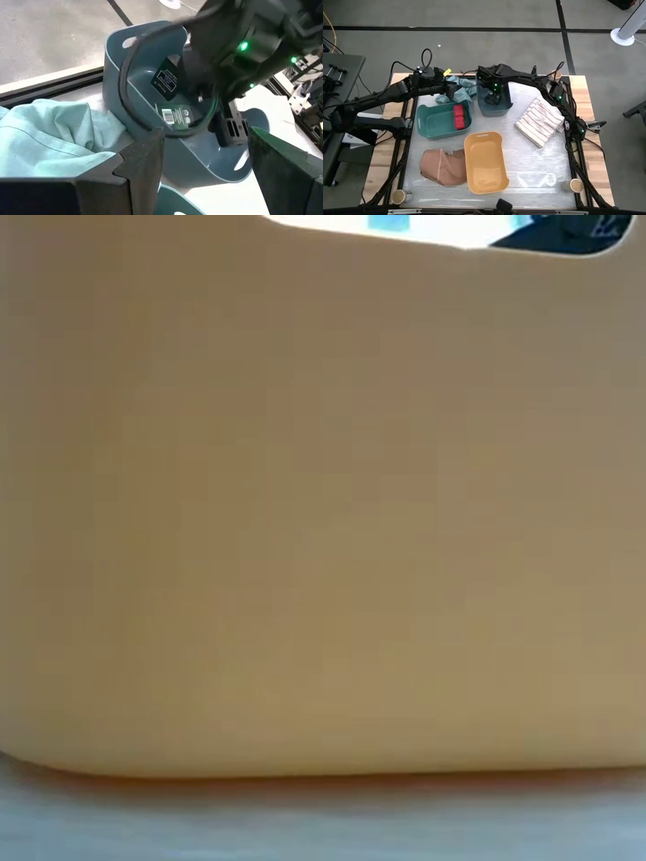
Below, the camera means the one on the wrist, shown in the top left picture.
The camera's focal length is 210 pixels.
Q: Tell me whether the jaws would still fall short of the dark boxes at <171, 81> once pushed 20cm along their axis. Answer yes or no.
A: Yes
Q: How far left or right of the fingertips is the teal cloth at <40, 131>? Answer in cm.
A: Left by 19.2cm
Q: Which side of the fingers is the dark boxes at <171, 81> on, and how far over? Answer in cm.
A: Left by 4.7cm
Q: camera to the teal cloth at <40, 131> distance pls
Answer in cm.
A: Approximately 25.1cm
